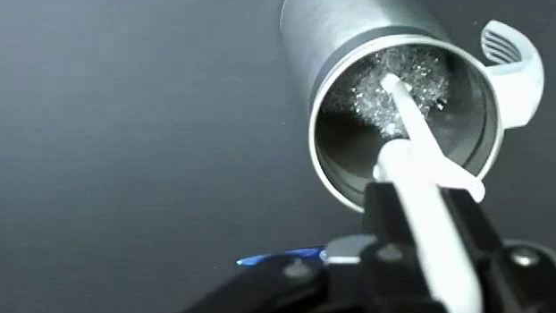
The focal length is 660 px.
Is the thick handle @ (446, 262) more than 10 inches from where the picture was taken?
Options: No | Yes
No
Is the point at (450, 258) more than 2 inches from where the picture was taken?
Options: No | Yes
Yes
Is the point at (152, 73) more than 10 inches from where the picture was taken?
Options: Yes | No
Yes
Is the white utensil @ (411, 176) more than 15 inches from where the picture was taken?
Options: No | Yes
No
Is the point at (150, 195) more than 50 inches from where the picture was taken?
Options: Yes | No
No
Is the point at (484, 236) more than 4 inches from where the picture was taken?
Options: No | Yes
Yes
what depth is the point at (38, 33) at
Options: 1.9 inches | 8.9 inches | 19.4 inches | 4.1 inches
19.4 inches
Please give distance of the point at (450, 258) from the white utensil @ (411, 176).
Options: 1.4 inches | 0.9 inches
1.4 inches
